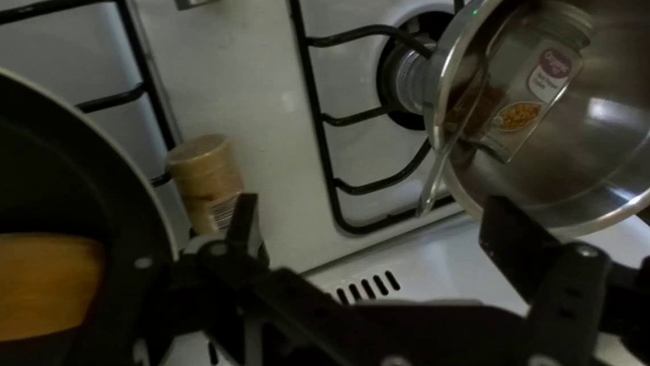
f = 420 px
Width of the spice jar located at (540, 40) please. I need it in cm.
5.6
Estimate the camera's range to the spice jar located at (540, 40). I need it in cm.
26.9
